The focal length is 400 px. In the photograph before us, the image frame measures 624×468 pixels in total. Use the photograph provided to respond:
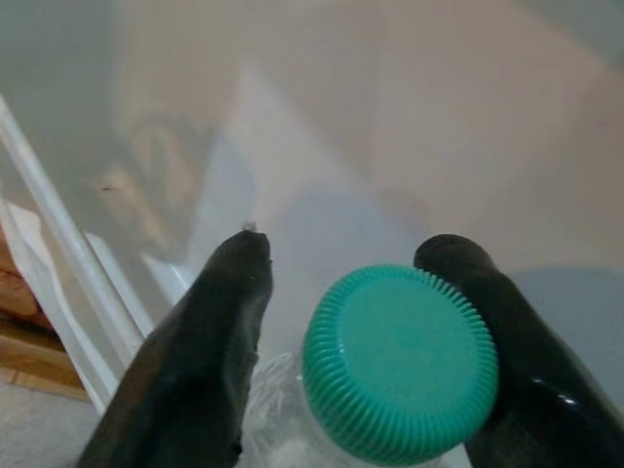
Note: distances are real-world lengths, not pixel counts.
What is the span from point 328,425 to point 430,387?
0.02 meters

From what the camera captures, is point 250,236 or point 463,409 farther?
point 250,236

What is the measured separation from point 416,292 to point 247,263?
0.110 ft

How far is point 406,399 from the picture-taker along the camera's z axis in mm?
61

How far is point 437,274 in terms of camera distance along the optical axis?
82mm

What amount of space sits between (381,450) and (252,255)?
4.4 cm

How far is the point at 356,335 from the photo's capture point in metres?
0.07

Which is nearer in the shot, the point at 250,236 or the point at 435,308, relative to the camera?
the point at 435,308

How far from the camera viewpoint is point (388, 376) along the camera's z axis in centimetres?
6.3

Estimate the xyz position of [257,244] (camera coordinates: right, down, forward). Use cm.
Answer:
(-1.2, 0.3, 9.0)

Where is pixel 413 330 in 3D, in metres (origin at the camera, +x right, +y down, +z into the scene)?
(0.017, 0.017, 0.066)

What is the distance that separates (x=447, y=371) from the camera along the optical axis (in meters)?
0.06

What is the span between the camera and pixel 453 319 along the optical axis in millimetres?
67

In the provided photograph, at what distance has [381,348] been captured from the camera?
0.213 feet

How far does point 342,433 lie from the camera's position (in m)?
0.06
